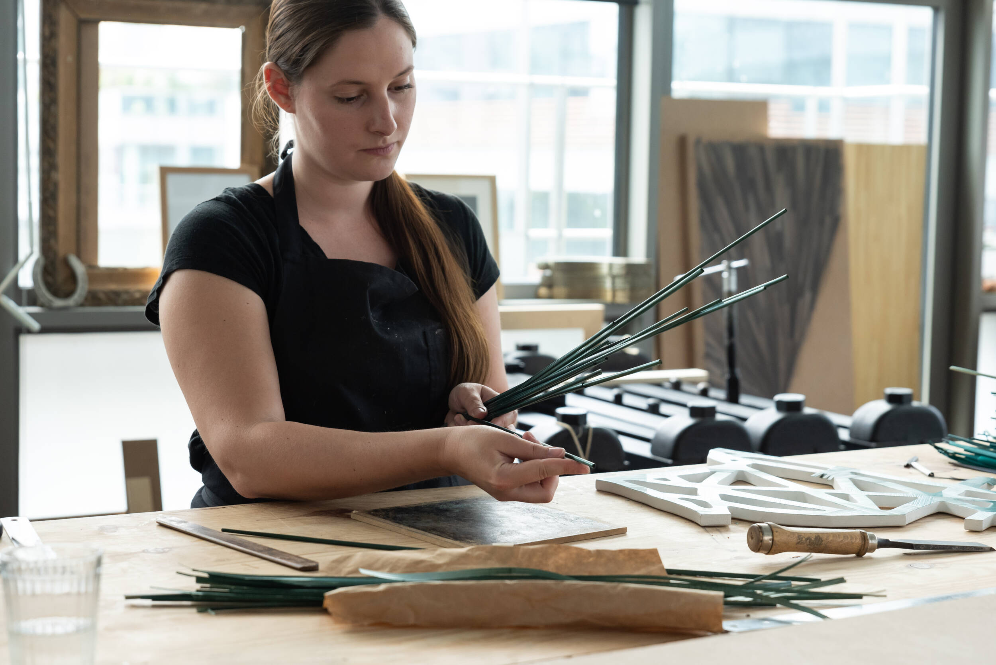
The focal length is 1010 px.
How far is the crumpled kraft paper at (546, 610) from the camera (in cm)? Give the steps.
Edges: (323, 602), (722, 607)
Physical size: about 36.6 cm
Apparent size = sqrt((722 - 323)^2 + (607 - 602)^2) = 399 px
Depth = focal length * physical size / apparent size = 1010 * 36.6 / 399 = 92.6 cm
